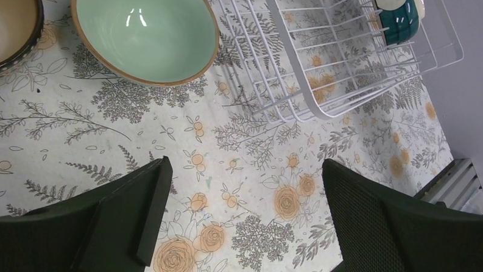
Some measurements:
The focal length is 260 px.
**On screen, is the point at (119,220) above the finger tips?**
No

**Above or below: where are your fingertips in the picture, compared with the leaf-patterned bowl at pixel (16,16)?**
Below

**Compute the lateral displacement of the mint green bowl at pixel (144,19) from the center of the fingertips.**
Left: 0.111 m

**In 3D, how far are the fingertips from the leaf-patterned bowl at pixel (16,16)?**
0.210 m

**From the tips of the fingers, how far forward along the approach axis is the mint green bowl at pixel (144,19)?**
0.188 m

